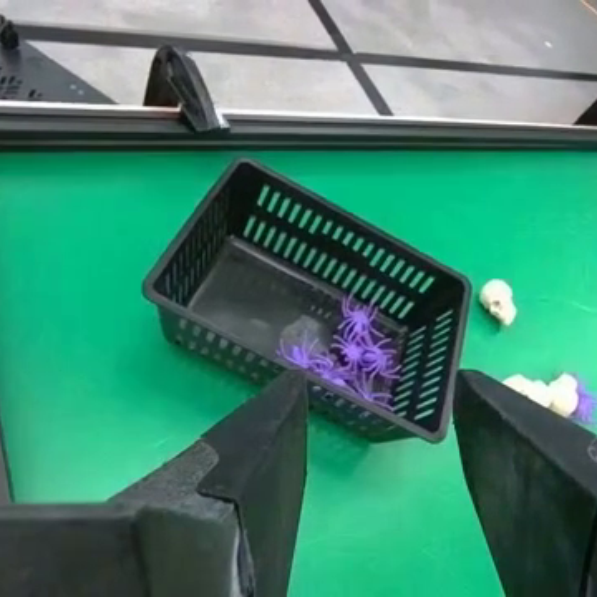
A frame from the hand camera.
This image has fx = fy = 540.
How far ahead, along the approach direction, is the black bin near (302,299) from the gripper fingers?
Estimated 223 mm.
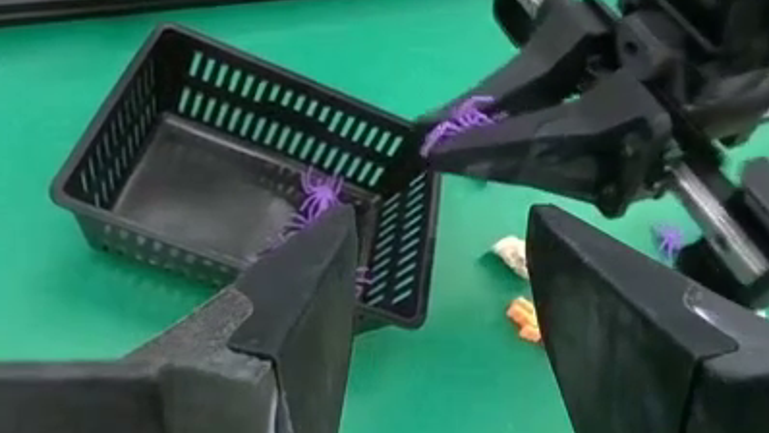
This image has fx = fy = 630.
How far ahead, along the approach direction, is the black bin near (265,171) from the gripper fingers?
Estimated 217 mm.
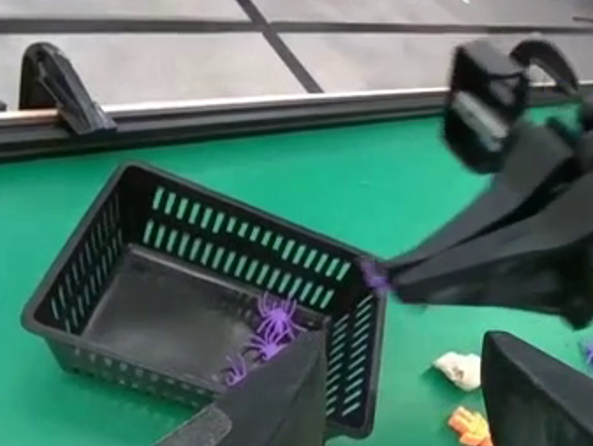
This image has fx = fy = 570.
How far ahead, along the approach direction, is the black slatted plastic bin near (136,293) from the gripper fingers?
Estimated 196 mm.
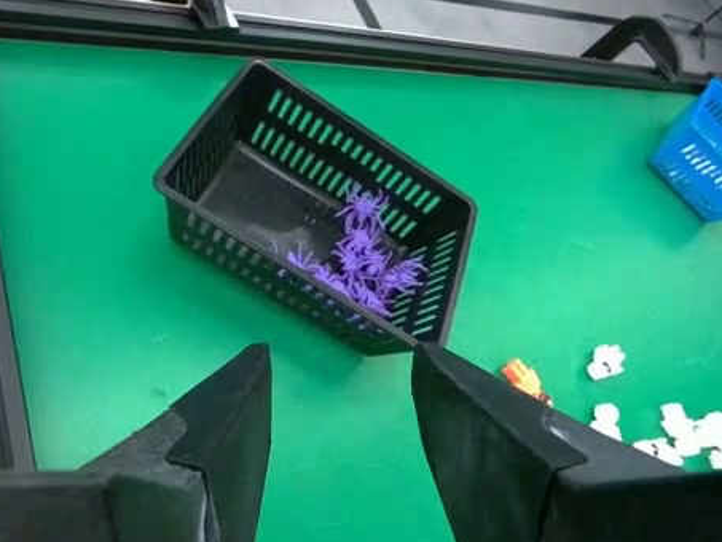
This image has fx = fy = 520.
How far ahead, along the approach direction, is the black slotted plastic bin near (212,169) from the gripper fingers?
Estimated 194 mm.
